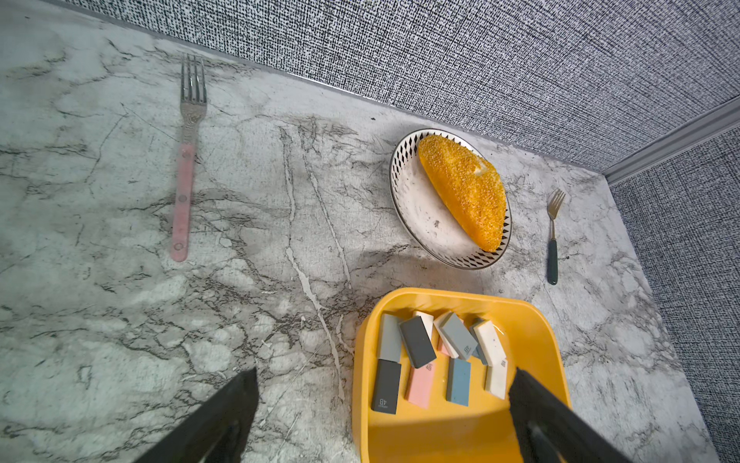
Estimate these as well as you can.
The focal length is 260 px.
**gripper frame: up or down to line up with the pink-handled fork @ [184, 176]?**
up

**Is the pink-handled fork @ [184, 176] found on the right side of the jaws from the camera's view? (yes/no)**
no

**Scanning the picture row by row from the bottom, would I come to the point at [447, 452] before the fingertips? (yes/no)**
yes

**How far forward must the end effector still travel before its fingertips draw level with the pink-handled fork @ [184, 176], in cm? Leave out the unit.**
19

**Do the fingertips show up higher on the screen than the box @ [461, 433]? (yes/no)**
yes

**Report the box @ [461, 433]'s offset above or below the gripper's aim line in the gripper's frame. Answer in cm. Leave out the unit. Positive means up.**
-22

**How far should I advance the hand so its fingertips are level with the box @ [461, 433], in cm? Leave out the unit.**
10

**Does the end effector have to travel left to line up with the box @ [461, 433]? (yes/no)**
no

